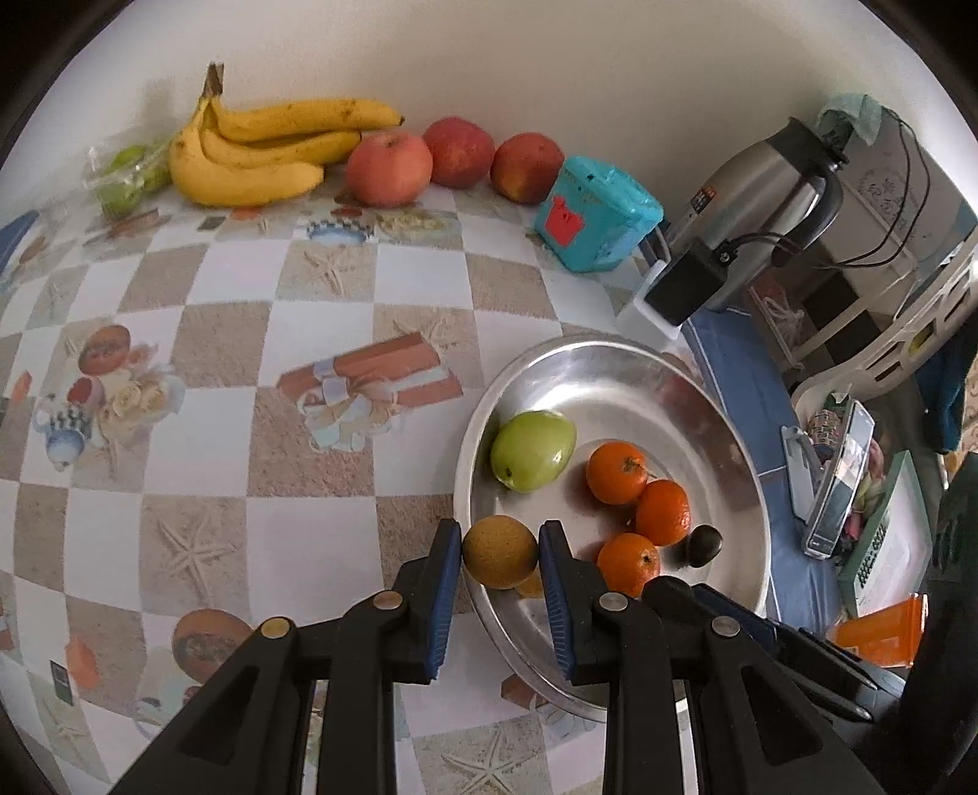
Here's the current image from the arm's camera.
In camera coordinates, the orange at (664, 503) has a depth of 197 mm.
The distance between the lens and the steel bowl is 251 mm.
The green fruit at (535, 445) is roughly 37 mm across.
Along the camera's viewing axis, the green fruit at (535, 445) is 181 mm out.
